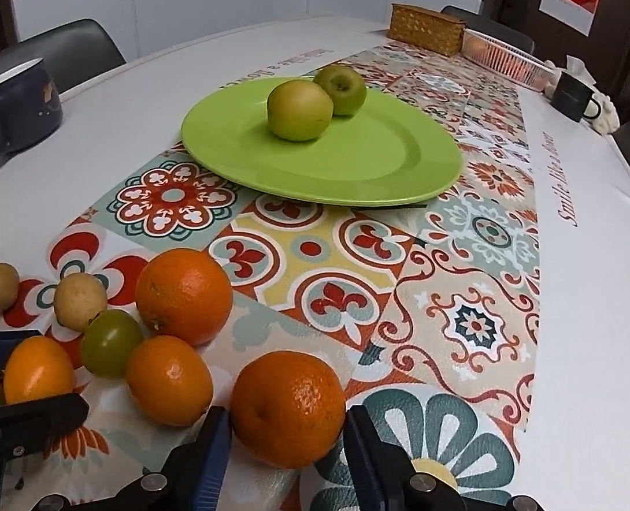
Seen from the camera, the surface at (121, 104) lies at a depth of 0.33 metres.
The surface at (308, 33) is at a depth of 0.65 metres.
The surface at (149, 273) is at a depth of 0.13 metres.
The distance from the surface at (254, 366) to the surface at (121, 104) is 0.37 metres.
